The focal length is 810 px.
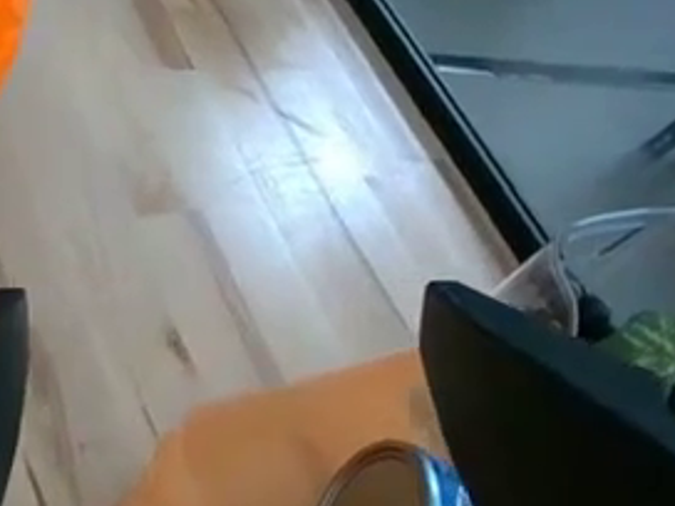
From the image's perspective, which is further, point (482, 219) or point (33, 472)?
point (482, 219)

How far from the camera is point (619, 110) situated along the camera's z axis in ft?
10.496

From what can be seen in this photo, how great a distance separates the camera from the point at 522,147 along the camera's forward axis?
2.617 m

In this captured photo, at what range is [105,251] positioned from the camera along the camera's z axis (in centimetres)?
35.7

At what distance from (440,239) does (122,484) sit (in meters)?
0.276

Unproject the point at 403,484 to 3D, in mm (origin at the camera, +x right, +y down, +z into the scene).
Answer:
(21, 81, 300)

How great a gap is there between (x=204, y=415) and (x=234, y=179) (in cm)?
19.7

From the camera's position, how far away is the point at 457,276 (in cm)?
50.9

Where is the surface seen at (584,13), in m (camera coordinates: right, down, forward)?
(1.006, -1.005, 3.569)

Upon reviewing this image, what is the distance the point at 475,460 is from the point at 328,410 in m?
0.275

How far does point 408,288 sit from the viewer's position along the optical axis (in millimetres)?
474

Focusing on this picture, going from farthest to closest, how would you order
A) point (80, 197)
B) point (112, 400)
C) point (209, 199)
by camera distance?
point (209, 199) > point (80, 197) > point (112, 400)

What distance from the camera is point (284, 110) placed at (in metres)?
0.498

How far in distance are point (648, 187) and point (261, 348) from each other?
280.4cm

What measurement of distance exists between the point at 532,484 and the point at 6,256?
0.921ft

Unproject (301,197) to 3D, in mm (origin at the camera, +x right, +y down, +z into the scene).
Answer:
(-22, -32, 462)

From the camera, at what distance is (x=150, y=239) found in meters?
0.378

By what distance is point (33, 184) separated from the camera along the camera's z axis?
351 millimetres

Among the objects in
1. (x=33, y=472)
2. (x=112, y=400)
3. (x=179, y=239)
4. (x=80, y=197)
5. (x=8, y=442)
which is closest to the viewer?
(x=8, y=442)

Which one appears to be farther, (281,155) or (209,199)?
(281,155)

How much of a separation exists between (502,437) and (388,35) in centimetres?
53.9

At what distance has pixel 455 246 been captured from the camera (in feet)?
1.726

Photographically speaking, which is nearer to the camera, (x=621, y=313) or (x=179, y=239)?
(x=179, y=239)
